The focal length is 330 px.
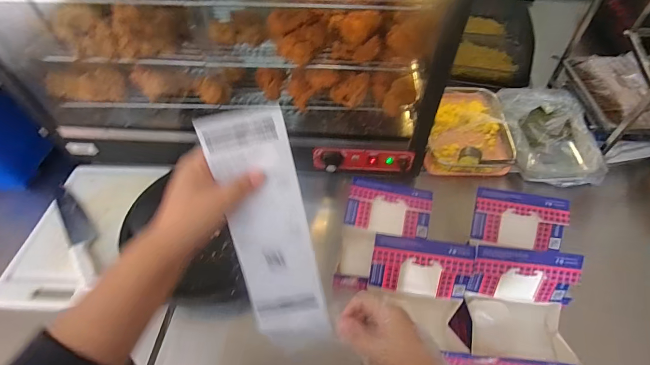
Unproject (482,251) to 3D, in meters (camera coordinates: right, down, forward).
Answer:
(0.273, 0.120, 0.567)

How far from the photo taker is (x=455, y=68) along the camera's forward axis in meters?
1.143

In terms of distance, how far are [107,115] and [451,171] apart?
87.0cm

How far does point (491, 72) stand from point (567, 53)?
211 millimetres

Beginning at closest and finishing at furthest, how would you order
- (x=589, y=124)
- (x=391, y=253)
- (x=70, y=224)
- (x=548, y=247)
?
(x=391, y=253) < (x=548, y=247) < (x=70, y=224) < (x=589, y=124)

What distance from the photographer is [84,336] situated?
0.943 feet

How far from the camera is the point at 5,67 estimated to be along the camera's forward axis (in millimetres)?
663

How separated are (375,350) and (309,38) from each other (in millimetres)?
546

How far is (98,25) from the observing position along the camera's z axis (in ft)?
2.119

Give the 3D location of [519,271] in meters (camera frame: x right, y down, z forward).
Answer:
(0.334, 0.153, 0.561)

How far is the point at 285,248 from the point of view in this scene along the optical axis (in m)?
0.355

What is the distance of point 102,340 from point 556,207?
738 mm

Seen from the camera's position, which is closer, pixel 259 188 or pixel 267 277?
pixel 259 188

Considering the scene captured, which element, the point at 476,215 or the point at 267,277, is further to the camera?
the point at 476,215

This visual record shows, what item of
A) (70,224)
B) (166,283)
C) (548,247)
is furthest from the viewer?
(70,224)

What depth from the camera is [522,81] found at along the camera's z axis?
3.476 feet

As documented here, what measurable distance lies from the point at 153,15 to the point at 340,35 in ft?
1.170

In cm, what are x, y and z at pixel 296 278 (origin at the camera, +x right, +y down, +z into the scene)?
(-3.1, 10.5, 36.4)

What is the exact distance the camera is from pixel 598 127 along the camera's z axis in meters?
0.877

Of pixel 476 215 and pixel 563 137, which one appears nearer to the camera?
pixel 476 215

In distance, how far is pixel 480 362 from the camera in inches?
22.05

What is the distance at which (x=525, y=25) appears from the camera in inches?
46.82

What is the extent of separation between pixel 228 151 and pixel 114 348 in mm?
209
